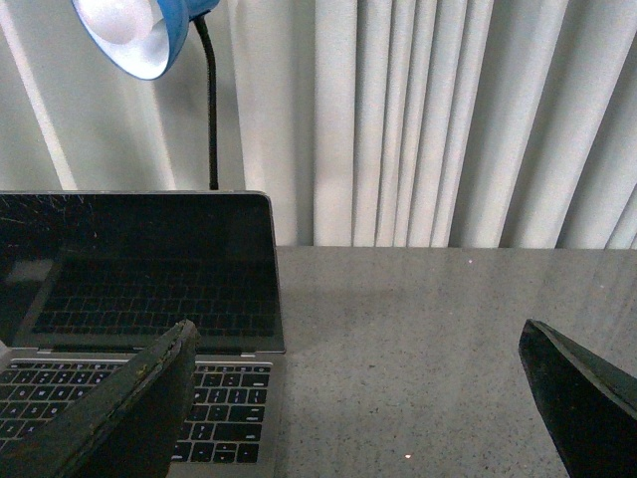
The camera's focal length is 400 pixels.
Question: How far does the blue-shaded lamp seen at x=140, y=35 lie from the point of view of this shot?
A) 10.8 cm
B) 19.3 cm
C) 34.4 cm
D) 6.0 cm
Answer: C)

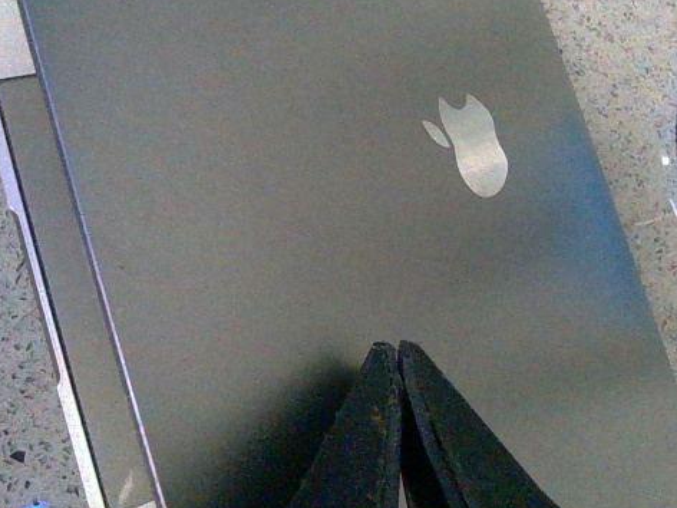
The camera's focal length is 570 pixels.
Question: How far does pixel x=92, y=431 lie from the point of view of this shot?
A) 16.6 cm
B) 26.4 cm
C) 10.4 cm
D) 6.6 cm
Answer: A)

